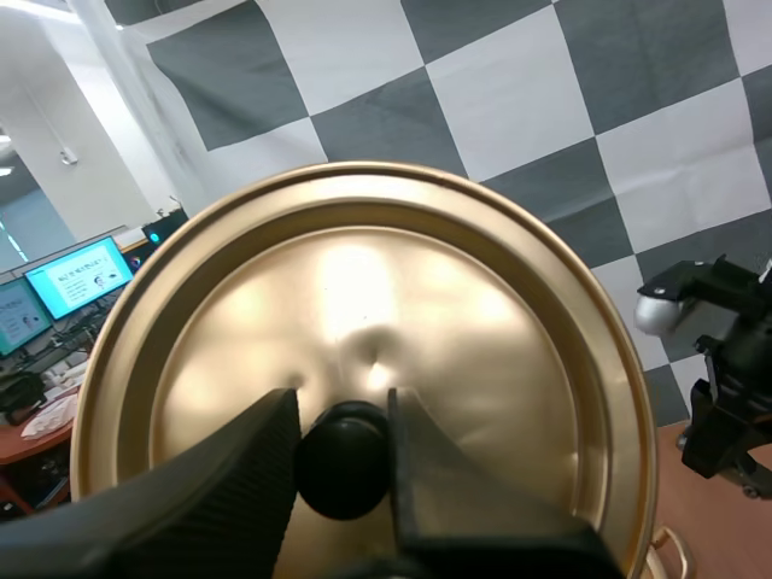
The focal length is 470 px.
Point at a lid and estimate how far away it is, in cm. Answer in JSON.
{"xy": [339, 282], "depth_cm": 15.6}
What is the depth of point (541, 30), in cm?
53.6
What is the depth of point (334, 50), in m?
0.575
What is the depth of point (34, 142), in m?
3.903
